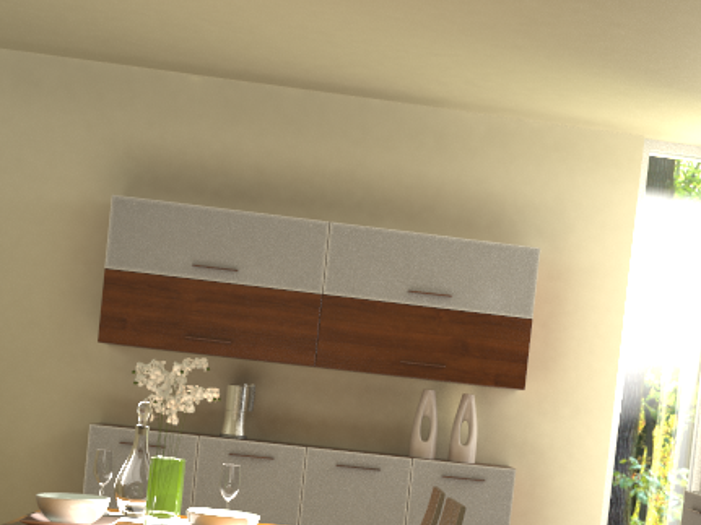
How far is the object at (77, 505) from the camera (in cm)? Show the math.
Edges: (37, 502), (107, 508)
Physical span ~ 23.1 cm
Span in pixels = sqrt((107 - 37)**2 + (508 - 502)**2) = 70 px
Focal length ~ 1440 px
Depth = focal length * physical span / span in pixels = 1440 * 23.1 / 70 = 475.2 cm
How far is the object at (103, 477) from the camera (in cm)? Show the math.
Edges: (101, 448), (109, 506)
Physical span ~ 21.6 cm
Span in pixels = sqrt((109 - 101)**2 + (506 - 448)**2) = 59 px
Depth = focal length * physical span / span in pixels = 1440 * 21.6 / 59 = 527.2 cm
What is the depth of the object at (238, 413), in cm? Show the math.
Edges: (240, 384), (234, 438)
Physical span ~ 29.9 cm
Span in pixels = sqrt((240 - 234)**2 + (438 - 384)**2) = 54 px
Depth = focal length * physical span / span in pixels = 1440 * 29.9 / 54 = 797.3 cm
